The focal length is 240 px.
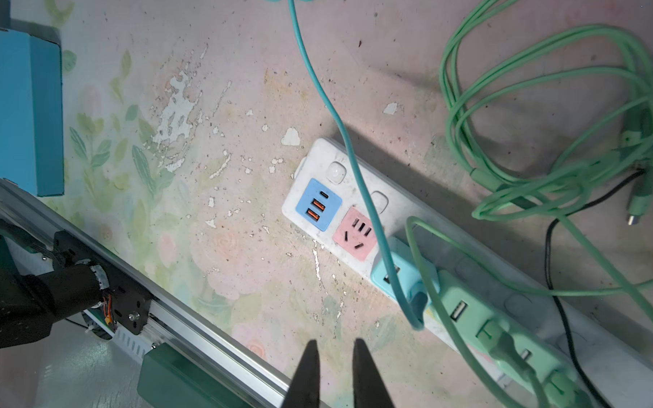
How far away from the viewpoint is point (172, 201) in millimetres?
317

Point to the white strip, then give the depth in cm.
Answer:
[319,161], 21.2 cm

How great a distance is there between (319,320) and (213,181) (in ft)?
0.632

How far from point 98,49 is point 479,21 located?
43.0cm

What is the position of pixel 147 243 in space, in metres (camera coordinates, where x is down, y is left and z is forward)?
(0.052, 0.246, 0.342)

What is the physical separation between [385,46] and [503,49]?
0.294 feet

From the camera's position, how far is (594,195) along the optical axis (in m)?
0.177

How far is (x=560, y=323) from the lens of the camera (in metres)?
0.168

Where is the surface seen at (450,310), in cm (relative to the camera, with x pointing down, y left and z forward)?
(6.1, -7.6, 14.6)

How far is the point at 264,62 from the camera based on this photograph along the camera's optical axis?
0.252 metres

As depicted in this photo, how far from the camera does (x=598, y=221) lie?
0.178 metres

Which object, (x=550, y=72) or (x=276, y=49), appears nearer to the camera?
(x=550, y=72)

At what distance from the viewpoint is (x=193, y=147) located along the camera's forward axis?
0.295 m

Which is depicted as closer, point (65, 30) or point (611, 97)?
point (611, 97)

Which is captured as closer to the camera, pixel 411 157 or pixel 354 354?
pixel 354 354

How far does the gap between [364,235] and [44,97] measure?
18.30 inches

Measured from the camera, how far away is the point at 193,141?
29.4 centimetres

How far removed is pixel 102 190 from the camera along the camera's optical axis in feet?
1.175
